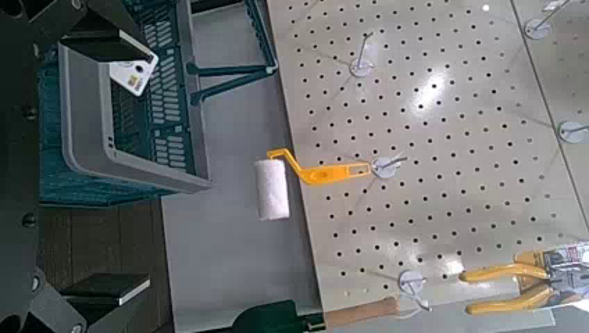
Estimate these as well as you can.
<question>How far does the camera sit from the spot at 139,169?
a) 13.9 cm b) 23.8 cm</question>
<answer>b)</answer>
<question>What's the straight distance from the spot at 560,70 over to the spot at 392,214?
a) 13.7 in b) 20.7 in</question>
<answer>a)</answer>
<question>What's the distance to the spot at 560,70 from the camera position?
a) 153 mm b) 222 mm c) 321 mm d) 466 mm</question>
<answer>d)</answer>
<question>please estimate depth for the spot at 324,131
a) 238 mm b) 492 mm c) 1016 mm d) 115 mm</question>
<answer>b)</answer>
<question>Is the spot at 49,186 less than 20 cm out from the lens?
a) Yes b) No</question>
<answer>b)</answer>
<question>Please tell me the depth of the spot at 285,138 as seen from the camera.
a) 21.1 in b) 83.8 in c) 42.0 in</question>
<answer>a)</answer>
